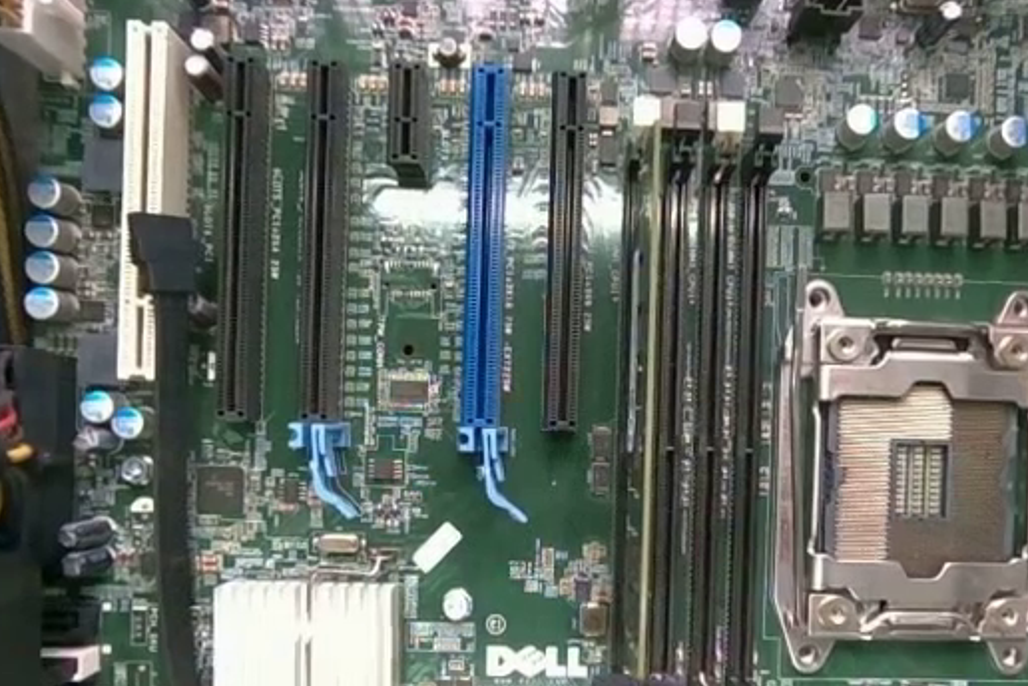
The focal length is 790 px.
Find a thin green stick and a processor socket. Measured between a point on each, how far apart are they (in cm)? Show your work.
Thin green stick: at (646, 397), depth ≈ 20.3 cm
Processor socket: at (917, 475), depth ≈ 20.7 cm
Difference across the image ≈ 7.5 cm
Depth difference = 20.7 − 20.3 = 0.4 cm
Distance = √(difference across the image² + depth difference²) = √(7.5² + 0.4²) = 7.5 cm
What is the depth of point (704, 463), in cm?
20.4
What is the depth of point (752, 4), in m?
0.206
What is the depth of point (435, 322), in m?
0.203
